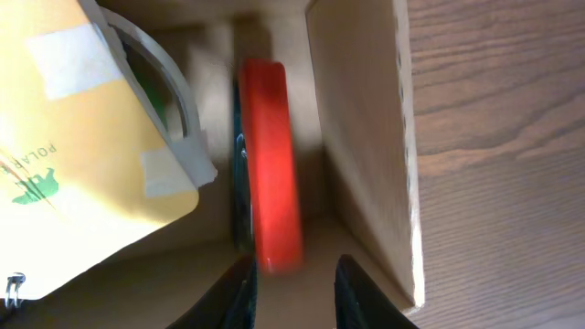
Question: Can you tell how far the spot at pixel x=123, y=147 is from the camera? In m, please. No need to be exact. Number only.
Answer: 0.09

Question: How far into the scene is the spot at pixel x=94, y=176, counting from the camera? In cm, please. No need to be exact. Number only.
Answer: 9

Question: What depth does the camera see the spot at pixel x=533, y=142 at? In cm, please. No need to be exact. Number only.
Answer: 23

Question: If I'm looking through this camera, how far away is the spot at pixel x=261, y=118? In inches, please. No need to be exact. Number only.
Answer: 5

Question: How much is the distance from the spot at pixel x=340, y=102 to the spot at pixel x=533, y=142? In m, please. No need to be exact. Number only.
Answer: 0.18

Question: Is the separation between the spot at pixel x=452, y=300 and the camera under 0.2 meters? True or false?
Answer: false

